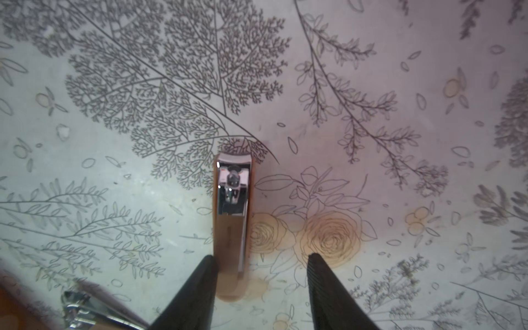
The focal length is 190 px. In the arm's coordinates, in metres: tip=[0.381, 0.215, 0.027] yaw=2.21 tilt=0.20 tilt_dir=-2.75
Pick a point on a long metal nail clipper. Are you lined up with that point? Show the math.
Long metal nail clipper: pixel (231, 214)
Where the gripper would land: (260, 246)
Gap right in the picture ≈ -0.015 m
Gap up in the picture ≈ 0.031 m
Picture right, in the arm's axes = (cos(yaw), sin(yaw)) = (cos(2.21), sin(2.21)) = (-0.597, 0.803)
Picture up, in the arm's axes = (-sin(yaw), cos(yaw)) = (-0.803, -0.597)
Move = gap right × picture right + gap up × picture up = -0.015 × (-0.597, 0.803) + 0.031 × (-0.803, -0.597) = (-0.016, -0.031) m
Target = tip + move = (0.381, 0.215) + (-0.016, -0.031) = (0.365, 0.184) m
Length of the move = √((-0.016)² + (-0.031)²) = 0.035 m
Lined up (within 0.02 m)? 0.035 ≥ 0.02, so no
